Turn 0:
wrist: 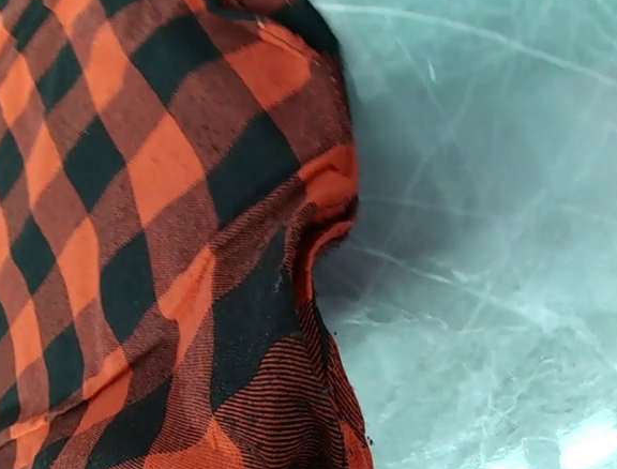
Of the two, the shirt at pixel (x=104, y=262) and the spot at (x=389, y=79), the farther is the shirt at pixel (x=104, y=262).
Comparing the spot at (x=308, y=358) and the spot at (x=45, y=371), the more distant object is the spot at (x=45, y=371).
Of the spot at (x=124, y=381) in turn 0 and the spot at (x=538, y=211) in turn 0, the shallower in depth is the spot at (x=538, y=211) in turn 0.
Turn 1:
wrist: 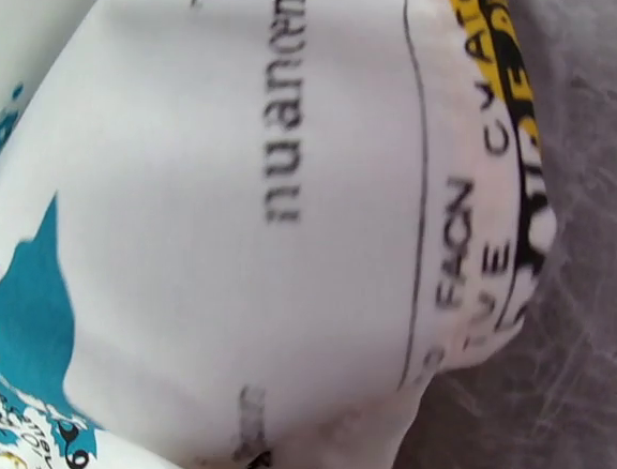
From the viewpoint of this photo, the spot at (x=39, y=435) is 95 mm away.
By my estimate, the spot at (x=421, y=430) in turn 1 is 76 mm from the camera.
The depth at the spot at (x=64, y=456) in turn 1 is 94 mm.
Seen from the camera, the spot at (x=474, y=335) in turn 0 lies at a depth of 151 mm.
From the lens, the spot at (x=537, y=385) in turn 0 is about 140 mm away.
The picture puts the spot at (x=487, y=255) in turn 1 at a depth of 51 mm.
